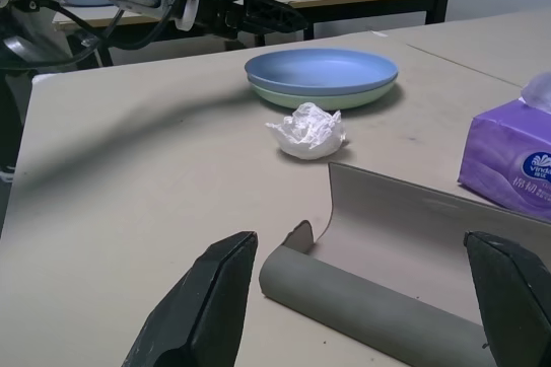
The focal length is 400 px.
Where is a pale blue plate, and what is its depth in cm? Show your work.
Position in the image: (326, 72)
Opposite edges: (248, 72), (397, 72)
Size in pixels = 397 - 248 = 149 px
Real size ≈ 19.2 cm
Depth = focal length * real size / size in pixels = 400 * 19.2 / 149 = 51.5 cm
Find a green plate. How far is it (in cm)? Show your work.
Position in the image: (337, 102)
Opposite edges: (262, 98), (383, 95)
Size in pixels = sqrt((383 - 262)^2 + (98 - 95)^2) = 121 px
Real size ≈ 14.3 cm
Depth = focal length * real size / size in pixels = 400 * 14.3 / 121 = 47.3 cm
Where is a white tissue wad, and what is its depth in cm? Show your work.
Position in the image: (312, 135)
Opposite edges: (281, 149), (340, 116)
Size in pixels = sqrt((340 - 281)^2 + (149 - 116)^2) = 68 px
Real size ≈ 6.2 cm
Depth = focal length * real size / size in pixels = 400 * 6.2 / 68 = 36.5 cm
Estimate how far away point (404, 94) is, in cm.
52.1
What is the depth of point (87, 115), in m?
0.459
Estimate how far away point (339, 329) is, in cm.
21.3
